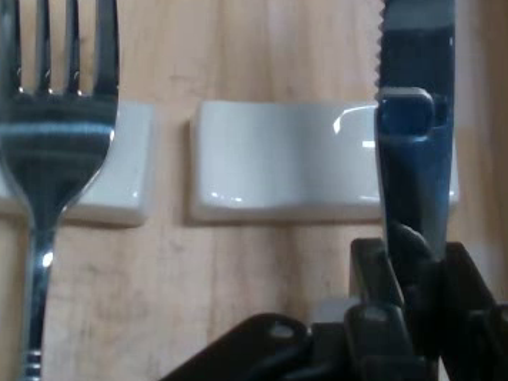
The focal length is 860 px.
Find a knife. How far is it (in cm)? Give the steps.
Position in the image: (420, 80)
Edge pixels: (381, 30), (454, 31)
Apparent size = √((454 − 381)² + (31 − 30)²) = 73 px
Physical size ≈ 1.4 cm
Depth = focal length × physical size / apparent size = 860 × 1.4 / 73 = 16.5 cm
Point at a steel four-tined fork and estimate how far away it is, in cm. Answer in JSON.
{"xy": [50, 137], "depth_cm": 22.9}
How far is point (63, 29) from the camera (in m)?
0.247
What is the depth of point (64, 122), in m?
0.231
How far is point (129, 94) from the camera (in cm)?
25.5
